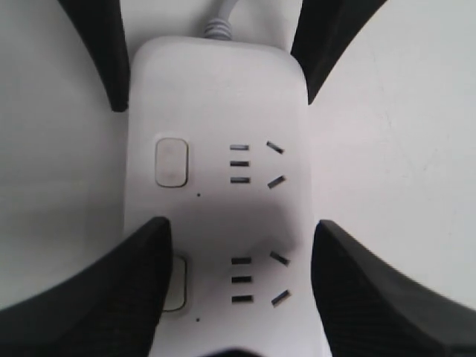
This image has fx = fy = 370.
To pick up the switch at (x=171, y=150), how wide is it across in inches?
Probably around 0.4 in.

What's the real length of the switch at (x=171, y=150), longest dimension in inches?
Somewhere around 0.7 in.

